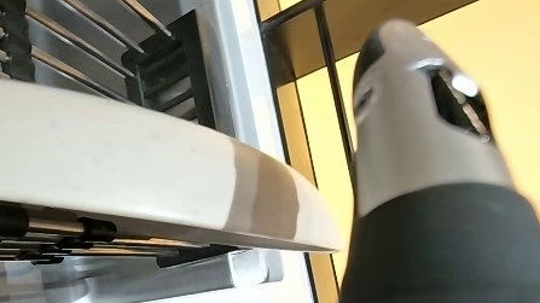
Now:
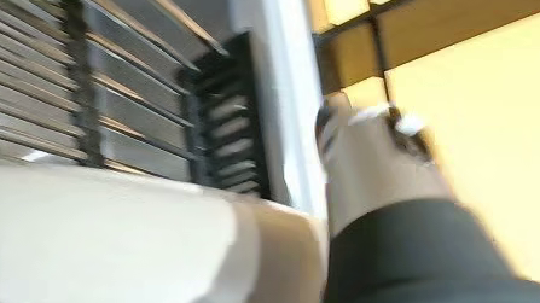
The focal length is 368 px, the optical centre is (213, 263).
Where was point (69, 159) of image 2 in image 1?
hidden
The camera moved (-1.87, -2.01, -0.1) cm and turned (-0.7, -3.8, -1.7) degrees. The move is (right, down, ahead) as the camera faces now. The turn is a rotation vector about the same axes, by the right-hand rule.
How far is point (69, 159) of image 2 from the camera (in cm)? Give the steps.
In image 1: hidden, so can't triangulate
Depth by eye ≈ 24.2 cm
